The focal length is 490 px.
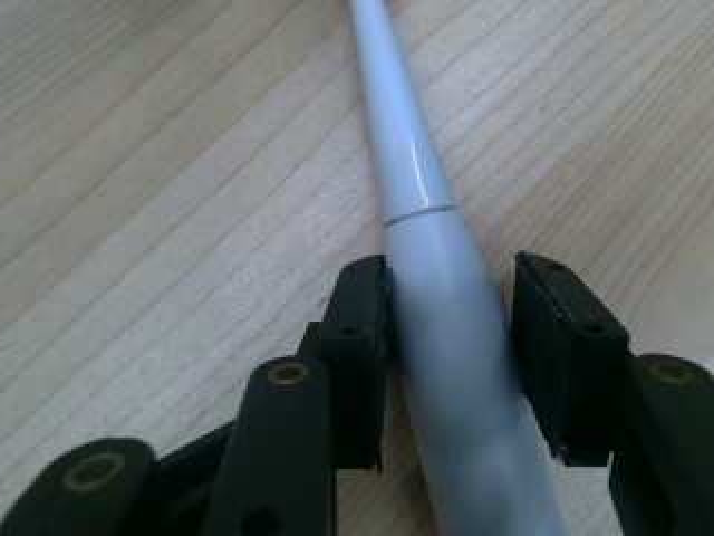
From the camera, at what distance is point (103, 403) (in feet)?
0.370

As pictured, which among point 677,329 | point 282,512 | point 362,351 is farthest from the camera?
point 677,329

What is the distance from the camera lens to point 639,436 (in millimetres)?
61

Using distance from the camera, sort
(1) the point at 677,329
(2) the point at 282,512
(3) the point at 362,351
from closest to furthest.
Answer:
1. (2) the point at 282,512
2. (3) the point at 362,351
3. (1) the point at 677,329

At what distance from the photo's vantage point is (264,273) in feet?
0.372

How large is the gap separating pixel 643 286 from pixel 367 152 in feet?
0.240

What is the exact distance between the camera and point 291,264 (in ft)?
0.371

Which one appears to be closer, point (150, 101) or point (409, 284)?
point (409, 284)

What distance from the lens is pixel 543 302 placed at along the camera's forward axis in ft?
0.251

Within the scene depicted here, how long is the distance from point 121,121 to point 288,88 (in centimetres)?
3.9

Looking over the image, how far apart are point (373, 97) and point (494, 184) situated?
0.039 meters

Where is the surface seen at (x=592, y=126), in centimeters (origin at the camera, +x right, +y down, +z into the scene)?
(5.7, -3.4, 11.2)

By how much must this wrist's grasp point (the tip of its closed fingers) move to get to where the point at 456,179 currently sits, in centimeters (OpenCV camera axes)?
(0.3, -2.8, 0.1)

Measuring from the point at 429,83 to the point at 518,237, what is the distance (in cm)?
4.2

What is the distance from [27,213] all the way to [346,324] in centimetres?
8.7

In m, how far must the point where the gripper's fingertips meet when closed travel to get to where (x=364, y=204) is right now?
0.029

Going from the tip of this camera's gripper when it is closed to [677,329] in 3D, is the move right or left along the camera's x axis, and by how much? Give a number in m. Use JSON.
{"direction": "right", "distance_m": 0.056}

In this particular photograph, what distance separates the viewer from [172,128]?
116mm

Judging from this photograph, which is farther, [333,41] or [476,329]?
[333,41]

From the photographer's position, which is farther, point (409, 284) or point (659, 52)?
point (659, 52)

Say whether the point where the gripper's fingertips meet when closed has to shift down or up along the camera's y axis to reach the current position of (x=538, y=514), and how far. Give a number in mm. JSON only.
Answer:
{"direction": "down", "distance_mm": 33}

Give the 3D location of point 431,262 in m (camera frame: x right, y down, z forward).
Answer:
(0.013, -0.001, 0.082)

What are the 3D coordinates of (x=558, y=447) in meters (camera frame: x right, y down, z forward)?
(0.032, 0.028, 0.073)

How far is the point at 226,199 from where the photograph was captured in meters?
0.115

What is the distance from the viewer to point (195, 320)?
4.46 inches

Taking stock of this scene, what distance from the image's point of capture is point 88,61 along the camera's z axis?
0.118 metres

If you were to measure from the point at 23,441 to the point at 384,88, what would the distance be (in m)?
0.108
